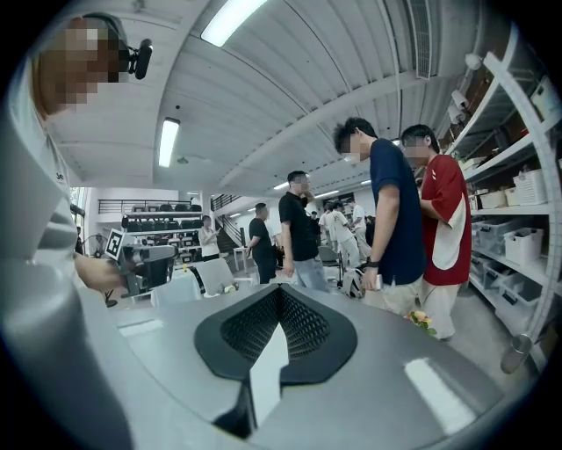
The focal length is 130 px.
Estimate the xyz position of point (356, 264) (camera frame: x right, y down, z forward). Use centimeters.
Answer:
(147.0, 85.5, 235.0)

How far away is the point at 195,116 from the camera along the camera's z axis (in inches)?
55.94

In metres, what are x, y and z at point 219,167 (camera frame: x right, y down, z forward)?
(-1.553, -1.369, 3.047)

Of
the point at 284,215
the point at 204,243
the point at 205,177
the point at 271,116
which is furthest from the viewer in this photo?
the point at 205,177

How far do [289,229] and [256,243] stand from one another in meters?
0.94

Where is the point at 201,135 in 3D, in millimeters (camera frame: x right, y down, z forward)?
(-1380, -1482, 1856)

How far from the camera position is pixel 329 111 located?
1540 millimetres

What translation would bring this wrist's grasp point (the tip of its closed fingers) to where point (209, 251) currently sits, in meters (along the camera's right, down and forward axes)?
(-1.497, 0.578, 2.434)

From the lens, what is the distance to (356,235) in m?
2.96

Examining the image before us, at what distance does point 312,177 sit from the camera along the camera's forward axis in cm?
447.5

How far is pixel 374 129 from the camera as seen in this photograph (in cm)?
204.5

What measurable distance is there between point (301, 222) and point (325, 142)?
7.706 ft

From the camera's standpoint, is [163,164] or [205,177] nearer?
[163,164]

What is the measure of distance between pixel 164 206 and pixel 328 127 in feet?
13.21

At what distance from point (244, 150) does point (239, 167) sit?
0.60 metres

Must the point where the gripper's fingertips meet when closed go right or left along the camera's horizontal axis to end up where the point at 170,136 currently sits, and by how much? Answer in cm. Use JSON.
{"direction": "left", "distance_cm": 145.3}

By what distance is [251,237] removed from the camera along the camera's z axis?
1971mm

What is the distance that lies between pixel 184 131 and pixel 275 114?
149.3 cm

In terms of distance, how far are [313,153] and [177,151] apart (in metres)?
2.98

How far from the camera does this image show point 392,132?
2.03m

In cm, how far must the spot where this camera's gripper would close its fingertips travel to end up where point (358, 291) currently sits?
205.8

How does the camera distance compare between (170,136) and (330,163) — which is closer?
(170,136)

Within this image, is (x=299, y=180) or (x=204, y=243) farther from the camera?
(x=204, y=243)

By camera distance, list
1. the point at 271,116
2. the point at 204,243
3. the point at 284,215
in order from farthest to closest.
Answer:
the point at 204,243 → the point at 271,116 → the point at 284,215

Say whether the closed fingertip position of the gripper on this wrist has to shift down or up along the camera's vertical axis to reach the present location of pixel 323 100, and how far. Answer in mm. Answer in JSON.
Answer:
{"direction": "up", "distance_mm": 1812}

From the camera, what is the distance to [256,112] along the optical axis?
5.354 ft

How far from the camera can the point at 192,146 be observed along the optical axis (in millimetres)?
2049
